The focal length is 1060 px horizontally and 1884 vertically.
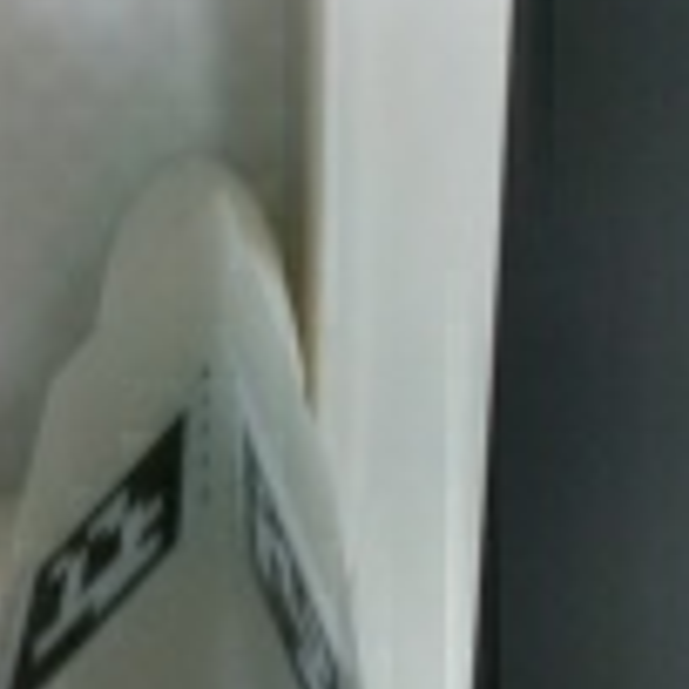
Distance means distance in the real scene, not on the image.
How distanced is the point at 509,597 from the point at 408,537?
0.044m

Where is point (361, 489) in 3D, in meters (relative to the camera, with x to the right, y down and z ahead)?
(0.003, 0.013, 0.175)

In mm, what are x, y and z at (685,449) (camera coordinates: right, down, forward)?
(65, 12, 214)

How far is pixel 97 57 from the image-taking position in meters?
0.183

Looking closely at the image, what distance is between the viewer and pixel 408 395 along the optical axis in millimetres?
173

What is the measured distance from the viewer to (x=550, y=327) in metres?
0.205

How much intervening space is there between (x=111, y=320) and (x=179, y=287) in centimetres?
2.1

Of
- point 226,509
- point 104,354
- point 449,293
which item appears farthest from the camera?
point 449,293

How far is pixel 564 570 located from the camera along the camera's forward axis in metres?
0.215

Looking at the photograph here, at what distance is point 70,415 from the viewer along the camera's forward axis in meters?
0.142

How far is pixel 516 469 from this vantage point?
210mm

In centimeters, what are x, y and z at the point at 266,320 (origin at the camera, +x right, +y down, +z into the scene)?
(-1.1, -0.2, 15.5)

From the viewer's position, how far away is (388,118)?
0.541ft

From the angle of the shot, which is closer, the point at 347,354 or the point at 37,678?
the point at 37,678

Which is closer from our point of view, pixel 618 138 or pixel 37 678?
pixel 37 678

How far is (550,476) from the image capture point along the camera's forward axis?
21.1cm

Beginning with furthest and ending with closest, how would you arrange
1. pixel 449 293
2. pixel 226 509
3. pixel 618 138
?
pixel 618 138, pixel 449 293, pixel 226 509

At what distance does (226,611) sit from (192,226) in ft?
0.265

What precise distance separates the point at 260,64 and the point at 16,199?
0.148 ft

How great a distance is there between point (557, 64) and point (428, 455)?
1.98 inches

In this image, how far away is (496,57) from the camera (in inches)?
6.50

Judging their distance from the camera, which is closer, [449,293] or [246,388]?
[246,388]
